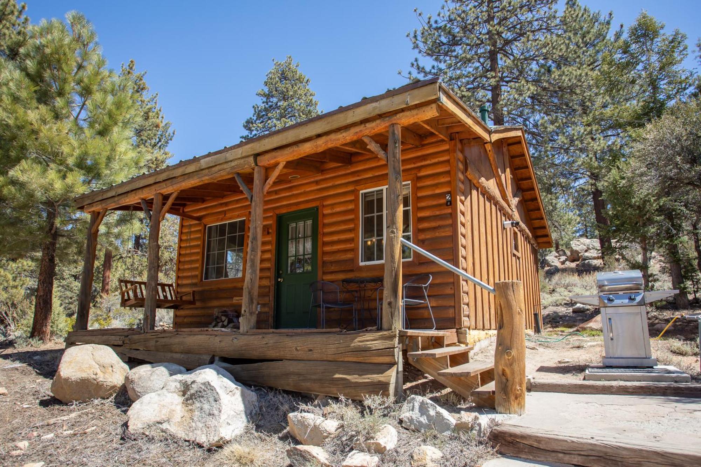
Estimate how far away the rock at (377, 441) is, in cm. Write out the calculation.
Endpoints: (357, 449), (392, 426)
Real size ~ 33.5 cm
Size in pixels = sqrt((392 - 357)**2 + (449 - 426)**2) = 42 px
Focal length ~ 470 px
Depth = focal length * real size / size in pixels = 470 * 33.5 / 42 = 374.9 cm
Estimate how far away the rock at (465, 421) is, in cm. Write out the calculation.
Endpoints: (455, 421), (478, 421)
Real size ~ 18.6 cm
Size in pixels = 478 - 455 = 23 px
Depth = focal length * real size / size in pixels = 470 * 18.6 / 23 = 380.1 cm
